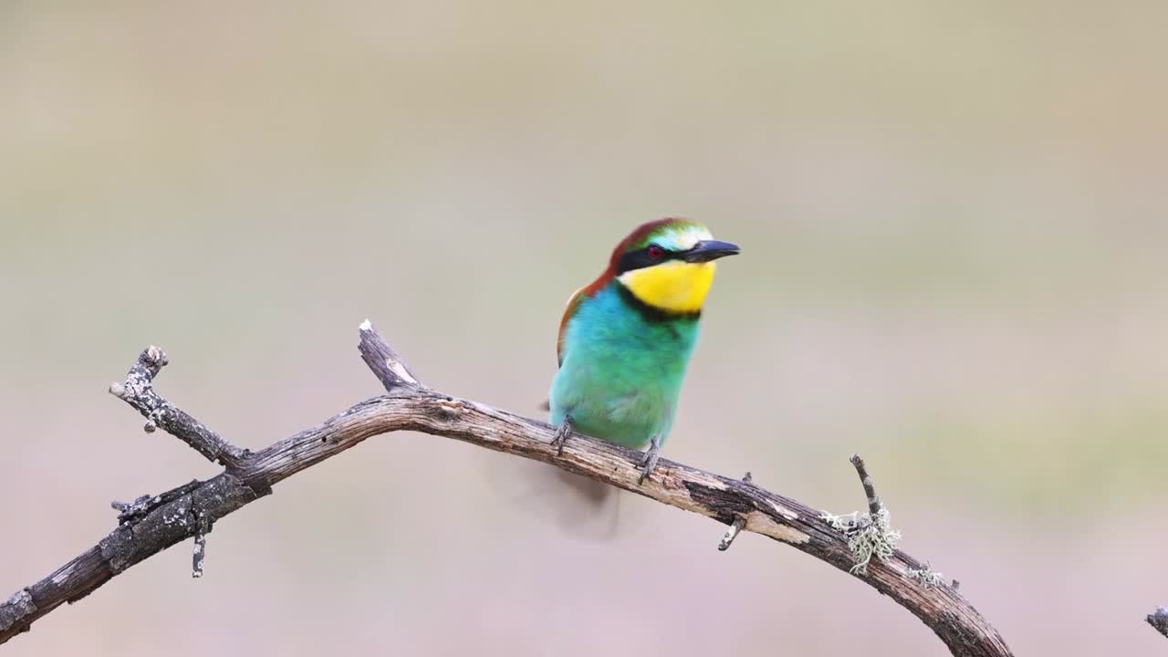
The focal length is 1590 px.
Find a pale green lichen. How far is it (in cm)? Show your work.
Pixel: (866, 537)
Edge pixels: (825, 511), (892, 553)
Span in the image = √((892 − 825)² + (553 − 511)²) = 79 px
Real span ≈ 3.7 cm
Distance from the camera = focal length × real span / span in the image = 1590 × 3.7 / 79 = 74.5 cm
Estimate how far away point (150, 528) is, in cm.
71.4
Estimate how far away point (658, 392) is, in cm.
85.5
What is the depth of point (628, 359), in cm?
84.8
